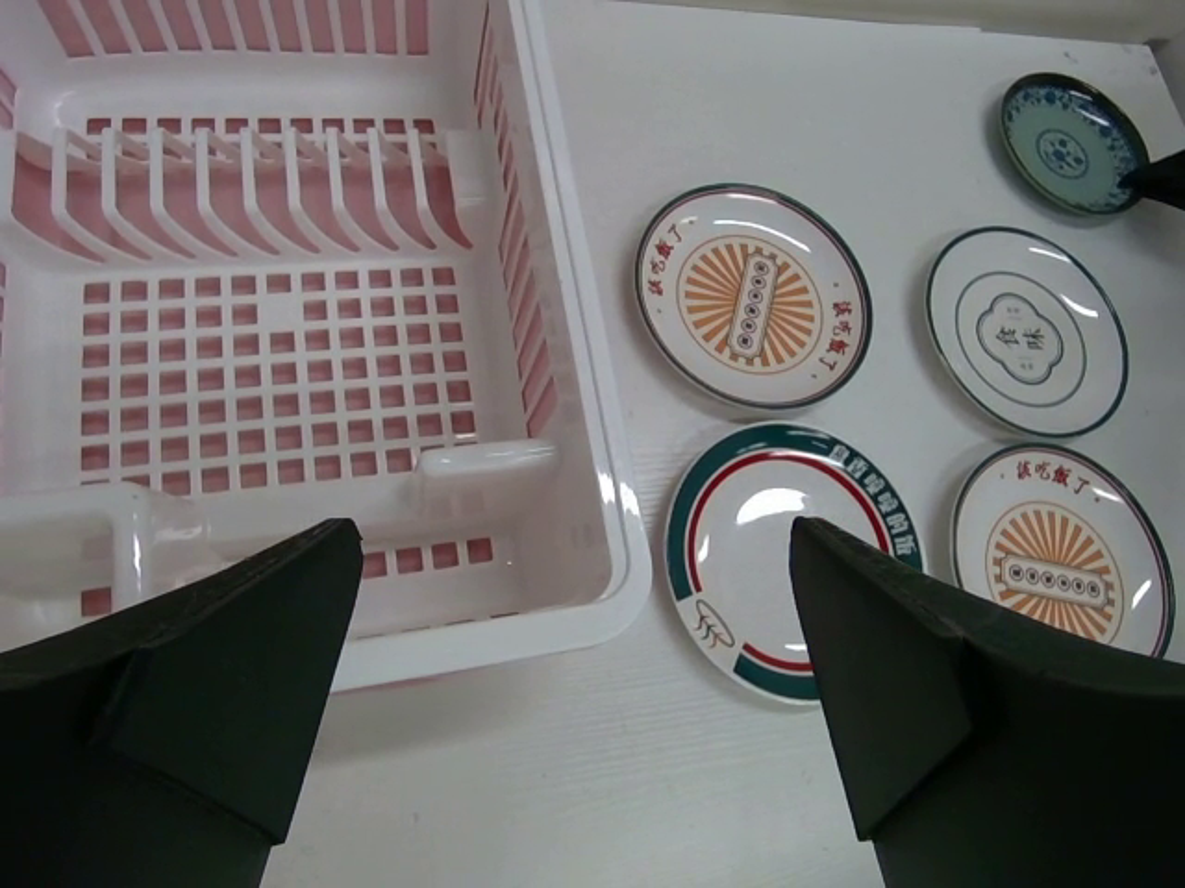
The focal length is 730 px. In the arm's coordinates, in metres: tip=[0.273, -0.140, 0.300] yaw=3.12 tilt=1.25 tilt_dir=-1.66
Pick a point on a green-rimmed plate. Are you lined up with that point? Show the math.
Green-rimmed plate: at (767, 476)
Going straight down, the gripper lands at: (505, 622)
Offset right in the image ≈ 0.182 m
Offset up in the image ≈ 0.118 m
Image right, in the arm's axes = (cos(yaw), sin(yaw)) = (cos(3.12), sin(3.12)) = (-1.000, 0.022)
Image up, in the arm's axes = (-sin(yaw), cos(yaw)) = (-0.022, -1.000)
Move = offset right × image right + offset up × image up = 0.182 × (-1.000, 0.022) + 0.118 × (-0.022, -1.000) = (-0.185, -0.114) m
Goal = tip + move = (0.273, -0.140) + (-0.185, -0.114) = (0.088, -0.254) m
Length of the move = √((-0.185)² + (-0.114)²) = 0.217 m
Lined up (within 0.02 m)? 0.217 ≥ 0.02, so no
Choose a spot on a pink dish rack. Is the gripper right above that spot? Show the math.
Pink dish rack: at (299, 291)
Going straight down, the gripper lands at: (505, 622)
Offset right in the image ≈ -0.124 m
Offset up in the image ≈ 0.210 m
Image right, in the arm's axes = (cos(yaw), sin(yaw)) = (cos(3.12), sin(3.12)) = (-1.000, 0.022)
Image up, in the arm's axes = (-sin(yaw), cos(yaw)) = (-0.022, -1.000)
Move = offset right × image right + offset up × image up = -0.124 × (-1.000, 0.022) + 0.210 × (-0.022, -1.000) = (0.119, -0.213) m
Goal = tip + move = (0.273, -0.140) + (0.119, -0.213) = (0.392, -0.353) m
Length of the move = √(0.119² + (-0.213)²) = 0.244 m
Lined up (within 0.02 m)? 0.244 ≥ 0.02, so no
